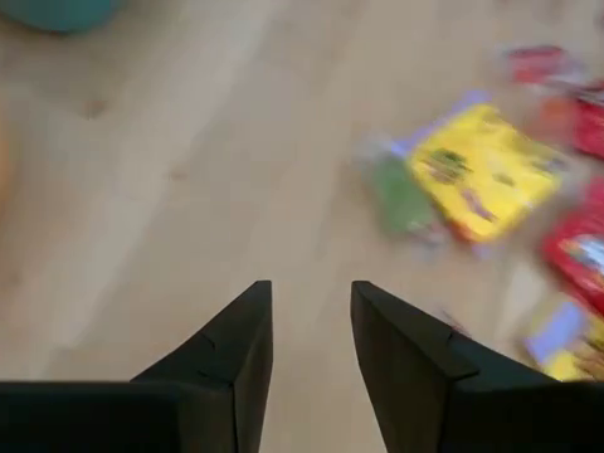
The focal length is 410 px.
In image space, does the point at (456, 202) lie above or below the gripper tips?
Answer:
above
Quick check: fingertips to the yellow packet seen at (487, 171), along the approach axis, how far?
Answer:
0.137 metres
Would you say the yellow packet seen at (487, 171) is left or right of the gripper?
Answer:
right
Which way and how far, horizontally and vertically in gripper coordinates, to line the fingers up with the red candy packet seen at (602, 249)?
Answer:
right by 0.186 metres, down by 0.038 metres
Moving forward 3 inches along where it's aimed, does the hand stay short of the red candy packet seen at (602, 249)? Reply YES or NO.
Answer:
YES
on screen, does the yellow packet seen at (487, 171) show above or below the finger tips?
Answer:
above
